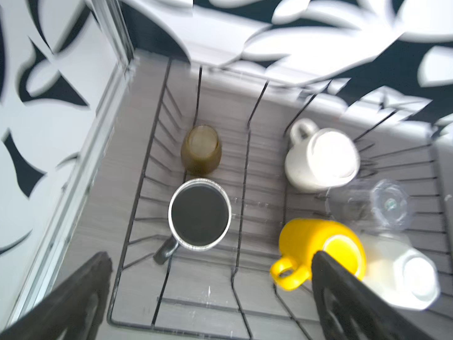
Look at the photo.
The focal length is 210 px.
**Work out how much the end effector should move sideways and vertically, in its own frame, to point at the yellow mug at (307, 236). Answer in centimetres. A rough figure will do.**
right 14 centimetres and down 14 centimetres

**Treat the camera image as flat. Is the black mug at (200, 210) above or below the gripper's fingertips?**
above

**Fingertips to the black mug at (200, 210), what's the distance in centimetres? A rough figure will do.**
17 centimetres

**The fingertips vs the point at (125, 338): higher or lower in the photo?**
higher

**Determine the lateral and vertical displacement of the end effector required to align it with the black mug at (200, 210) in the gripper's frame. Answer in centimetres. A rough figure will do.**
left 1 centimetre and down 10 centimetres

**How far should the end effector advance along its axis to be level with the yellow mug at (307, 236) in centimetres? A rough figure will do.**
14 centimetres

